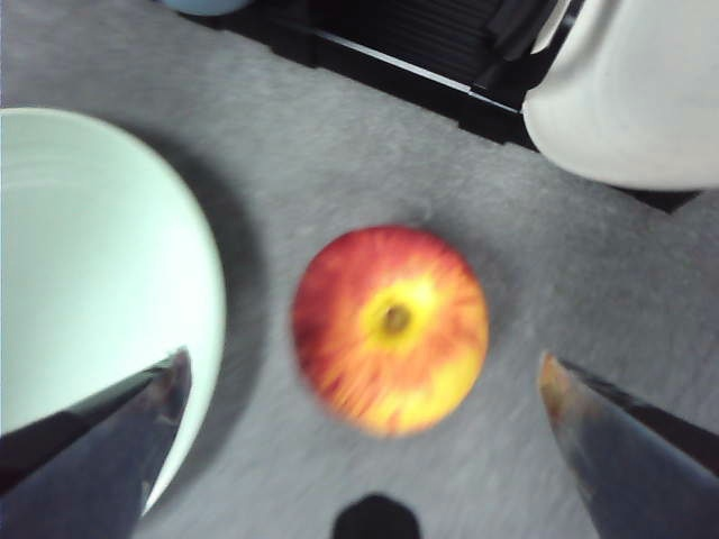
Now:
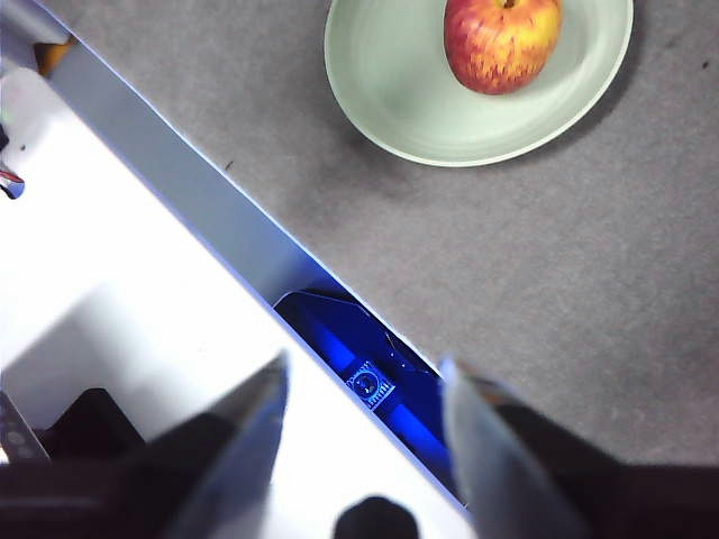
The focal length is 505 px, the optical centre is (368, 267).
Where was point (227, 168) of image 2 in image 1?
out of view
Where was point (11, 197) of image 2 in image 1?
out of view
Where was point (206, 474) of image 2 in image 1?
on the gripper
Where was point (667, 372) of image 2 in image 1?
out of view
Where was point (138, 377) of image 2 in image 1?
out of view
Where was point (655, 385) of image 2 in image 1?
out of view
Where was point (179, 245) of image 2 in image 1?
out of view
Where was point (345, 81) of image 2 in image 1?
out of view
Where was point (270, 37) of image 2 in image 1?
out of view
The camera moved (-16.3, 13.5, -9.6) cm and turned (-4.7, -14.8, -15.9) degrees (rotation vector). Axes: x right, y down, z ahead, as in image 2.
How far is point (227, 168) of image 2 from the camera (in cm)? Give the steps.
Same point in image 1: out of view, so can't triangulate
Depth by eye ≈ 39.0 cm
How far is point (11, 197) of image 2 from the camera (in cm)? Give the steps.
Same point in image 1: out of view, so can't triangulate
Depth by eye ≈ 44.3 cm
